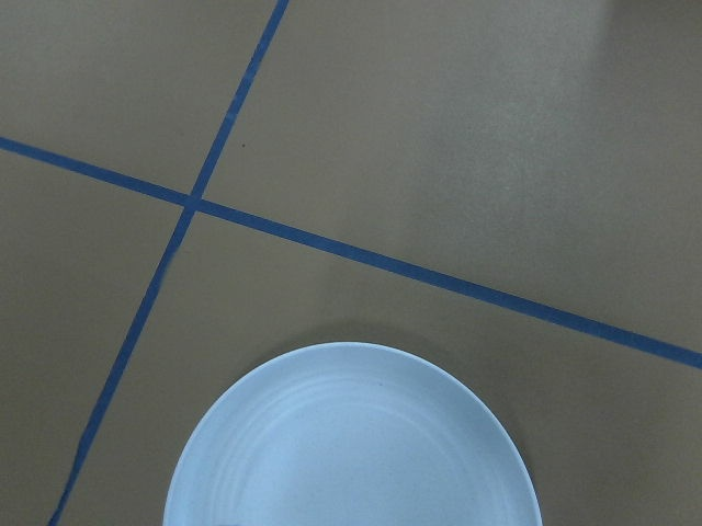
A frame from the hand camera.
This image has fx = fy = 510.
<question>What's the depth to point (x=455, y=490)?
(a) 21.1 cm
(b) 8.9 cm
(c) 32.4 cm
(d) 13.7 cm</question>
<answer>(c) 32.4 cm</answer>
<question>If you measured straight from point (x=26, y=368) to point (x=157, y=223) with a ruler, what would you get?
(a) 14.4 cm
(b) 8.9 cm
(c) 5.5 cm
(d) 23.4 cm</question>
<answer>(a) 14.4 cm</answer>
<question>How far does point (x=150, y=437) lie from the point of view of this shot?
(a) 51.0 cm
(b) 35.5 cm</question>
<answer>(b) 35.5 cm</answer>
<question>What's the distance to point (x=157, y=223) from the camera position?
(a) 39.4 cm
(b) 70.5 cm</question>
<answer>(a) 39.4 cm</answer>
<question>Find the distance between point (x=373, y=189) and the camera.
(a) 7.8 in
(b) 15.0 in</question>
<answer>(b) 15.0 in</answer>
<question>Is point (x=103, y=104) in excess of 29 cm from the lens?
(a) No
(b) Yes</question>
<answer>(b) Yes</answer>
